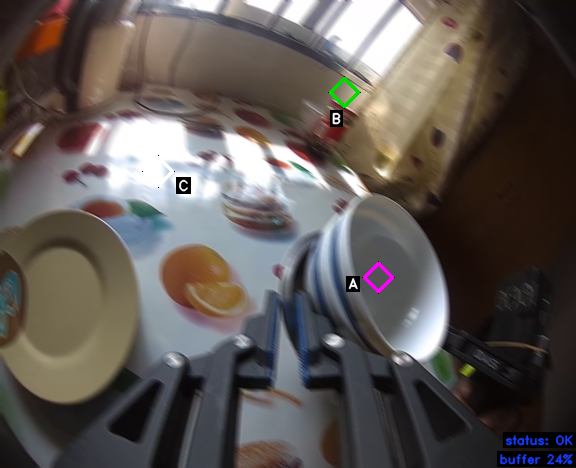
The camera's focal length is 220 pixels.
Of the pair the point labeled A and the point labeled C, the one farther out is the point labeled C.
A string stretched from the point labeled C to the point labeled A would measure 27 cm.
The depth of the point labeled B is 57 cm.
